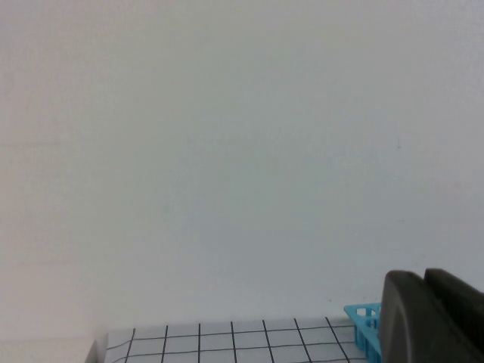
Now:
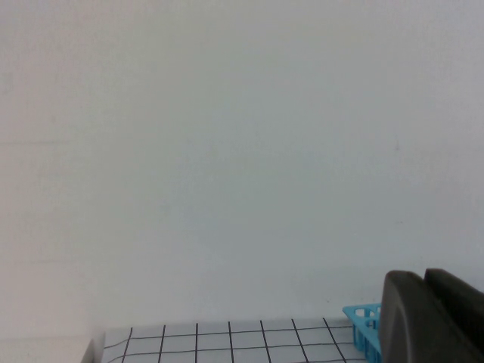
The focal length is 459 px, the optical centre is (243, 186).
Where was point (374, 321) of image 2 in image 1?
[375, 321]
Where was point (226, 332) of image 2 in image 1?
[229, 332]
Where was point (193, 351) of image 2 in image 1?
[196, 351]
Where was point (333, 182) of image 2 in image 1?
[335, 182]
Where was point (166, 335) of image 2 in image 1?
[169, 336]
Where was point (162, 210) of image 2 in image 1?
[164, 211]
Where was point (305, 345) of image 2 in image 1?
[307, 345]
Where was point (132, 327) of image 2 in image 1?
[135, 327]
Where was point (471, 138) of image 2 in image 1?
[472, 137]
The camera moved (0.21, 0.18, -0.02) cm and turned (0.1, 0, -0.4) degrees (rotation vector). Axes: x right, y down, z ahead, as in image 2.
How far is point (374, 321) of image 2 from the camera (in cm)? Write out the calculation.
Match in image 1: (375, 321)
Lens distortion: small
Without the rotation = (375, 321) rotated by (-0.1, 0, 0.4) degrees = (374, 323)
Parallax in y = 323 - 321 = 2 px, too small to triangulate
Depth ~ 59.2 cm
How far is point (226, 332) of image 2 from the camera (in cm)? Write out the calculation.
Match in image 1: (229, 332)
Lens distortion: small
Without the rotation = (229, 332) rotated by (-0.1, 0, 0.4) degrees = (228, 333)
Parallax in x = 228 - 226 = 2 px, too small to triangulate
Depth ~ 65.1 cm
